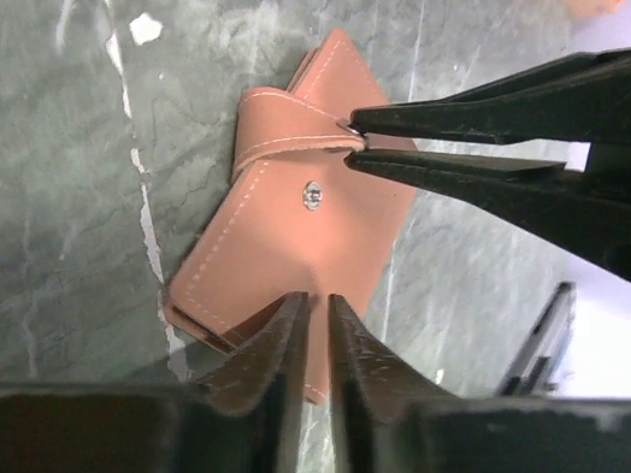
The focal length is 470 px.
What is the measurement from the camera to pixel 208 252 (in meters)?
0.125

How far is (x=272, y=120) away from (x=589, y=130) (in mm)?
78

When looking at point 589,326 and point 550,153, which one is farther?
point 589,326

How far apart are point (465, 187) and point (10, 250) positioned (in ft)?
0.339

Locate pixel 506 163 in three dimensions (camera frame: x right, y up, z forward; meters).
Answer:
(0.049, 0.019, 0.120)

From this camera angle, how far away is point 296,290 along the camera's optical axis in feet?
0.482

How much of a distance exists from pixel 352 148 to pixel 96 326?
3.34 inches

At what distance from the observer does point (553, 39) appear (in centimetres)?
46.8

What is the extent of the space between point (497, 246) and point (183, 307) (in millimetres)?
298

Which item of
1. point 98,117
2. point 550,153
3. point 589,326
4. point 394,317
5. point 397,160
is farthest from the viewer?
point 589,326

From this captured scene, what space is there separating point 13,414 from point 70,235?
7.8cm

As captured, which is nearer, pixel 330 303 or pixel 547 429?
pixel 547 429

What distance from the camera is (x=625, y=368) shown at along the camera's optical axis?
659mm

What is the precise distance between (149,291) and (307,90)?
7.7 centimetres

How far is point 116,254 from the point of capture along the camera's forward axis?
0.112 m

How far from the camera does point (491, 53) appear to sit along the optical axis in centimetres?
31.9

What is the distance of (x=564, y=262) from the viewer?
611mm

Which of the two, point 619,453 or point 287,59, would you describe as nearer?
point 619,453

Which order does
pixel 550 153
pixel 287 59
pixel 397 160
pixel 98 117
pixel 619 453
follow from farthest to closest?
pixel 550 153, pixel 287 59, pixel 397 160, pixel 98 117, pixel 619 453

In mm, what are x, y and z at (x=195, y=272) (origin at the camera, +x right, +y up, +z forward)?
(-31, -9, 122)

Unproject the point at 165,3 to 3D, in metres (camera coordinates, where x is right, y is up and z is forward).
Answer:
(-0.037, 0.058, 0.118)

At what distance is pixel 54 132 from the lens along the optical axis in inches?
3.91

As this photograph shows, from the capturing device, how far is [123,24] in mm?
110
